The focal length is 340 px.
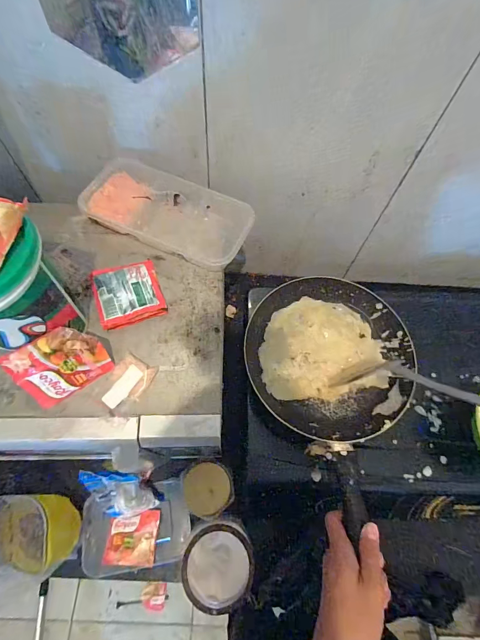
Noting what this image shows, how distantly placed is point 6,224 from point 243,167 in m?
0.349

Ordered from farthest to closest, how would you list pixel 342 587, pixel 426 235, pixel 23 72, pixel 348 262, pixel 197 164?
pixel 348 262
pixel 426 235
pixel 197 164
pixel 23 72
pixel 342 587

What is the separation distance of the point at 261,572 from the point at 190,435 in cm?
26.3

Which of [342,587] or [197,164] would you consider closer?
[342,587]

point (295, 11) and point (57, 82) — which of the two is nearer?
point (295, 11)

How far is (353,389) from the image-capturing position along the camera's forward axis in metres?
0.509

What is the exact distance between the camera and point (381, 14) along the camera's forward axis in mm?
352

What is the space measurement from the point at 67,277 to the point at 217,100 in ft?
0.952

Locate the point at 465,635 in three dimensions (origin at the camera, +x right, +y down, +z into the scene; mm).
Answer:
(780, 1092, 1161)

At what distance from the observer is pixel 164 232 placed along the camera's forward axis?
1.464 feet

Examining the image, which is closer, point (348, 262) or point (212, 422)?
point (212, 422)

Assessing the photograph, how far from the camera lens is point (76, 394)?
1.203ft

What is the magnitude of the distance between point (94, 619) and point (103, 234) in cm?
133.7

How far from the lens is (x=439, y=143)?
0.463 m

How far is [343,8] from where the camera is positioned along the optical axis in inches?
13.93

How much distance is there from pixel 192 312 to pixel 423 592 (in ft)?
1.933

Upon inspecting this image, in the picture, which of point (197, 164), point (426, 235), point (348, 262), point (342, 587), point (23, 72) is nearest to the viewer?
point (342, 587)

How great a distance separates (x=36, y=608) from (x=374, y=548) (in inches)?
51.92

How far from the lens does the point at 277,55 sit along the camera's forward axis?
0.387 metres

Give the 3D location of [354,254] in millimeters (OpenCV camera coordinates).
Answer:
(235, -135, 689)

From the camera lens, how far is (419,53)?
14.51 inches

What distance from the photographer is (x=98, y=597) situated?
3.777ft

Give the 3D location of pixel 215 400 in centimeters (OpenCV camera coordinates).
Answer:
(-2.7, 9.0, 37.4)
